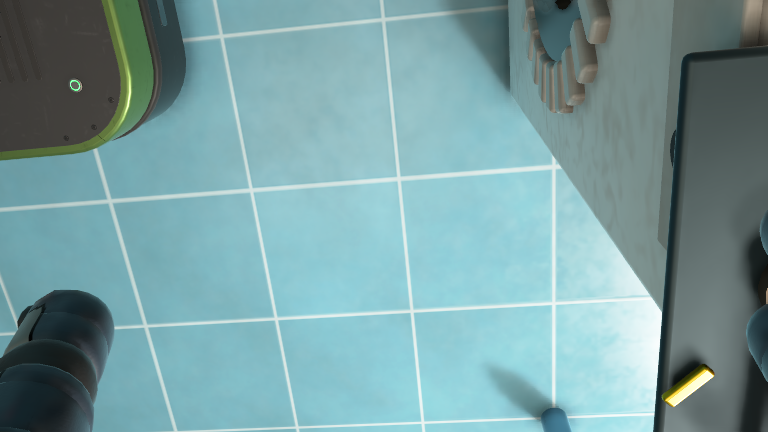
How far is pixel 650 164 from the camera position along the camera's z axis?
0.401 metres

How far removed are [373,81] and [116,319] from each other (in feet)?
2.595

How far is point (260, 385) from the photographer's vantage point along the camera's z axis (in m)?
1.403

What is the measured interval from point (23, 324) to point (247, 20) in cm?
106.5

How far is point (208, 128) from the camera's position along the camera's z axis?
118.0cm

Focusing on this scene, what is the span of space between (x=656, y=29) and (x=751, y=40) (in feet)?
0.392

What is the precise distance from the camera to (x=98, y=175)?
1232 mm

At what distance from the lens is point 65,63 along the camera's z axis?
2.920 ft

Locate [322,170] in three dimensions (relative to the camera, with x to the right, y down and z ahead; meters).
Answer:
(-0.122, -0.090, 1.198)

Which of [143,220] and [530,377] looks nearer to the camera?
[143,220]

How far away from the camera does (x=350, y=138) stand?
3.838ft

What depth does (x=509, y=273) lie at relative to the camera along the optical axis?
4.120 feet

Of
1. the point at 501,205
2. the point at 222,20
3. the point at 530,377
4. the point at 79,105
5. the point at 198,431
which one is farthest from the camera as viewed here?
the point at 198,431

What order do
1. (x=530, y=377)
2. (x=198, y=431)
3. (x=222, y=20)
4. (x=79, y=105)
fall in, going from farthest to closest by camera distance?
(x=198, y=431) → (x=530, y=377) → (x=222, y=20) → (x=79, y=105)

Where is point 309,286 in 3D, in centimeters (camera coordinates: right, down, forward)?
(-16.0, 15.1, 129.7)

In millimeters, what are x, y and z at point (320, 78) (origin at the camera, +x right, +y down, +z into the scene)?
(-119, -257, 1130)

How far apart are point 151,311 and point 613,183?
113.3 centimetres

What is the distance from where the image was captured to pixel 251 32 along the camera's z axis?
1.107 m

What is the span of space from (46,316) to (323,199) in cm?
110.6

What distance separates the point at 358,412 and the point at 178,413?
434mm

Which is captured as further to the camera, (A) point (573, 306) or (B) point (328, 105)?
(A) point (573, 306)

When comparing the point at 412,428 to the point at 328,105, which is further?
the point at 412,428

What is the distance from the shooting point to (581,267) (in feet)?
4.070
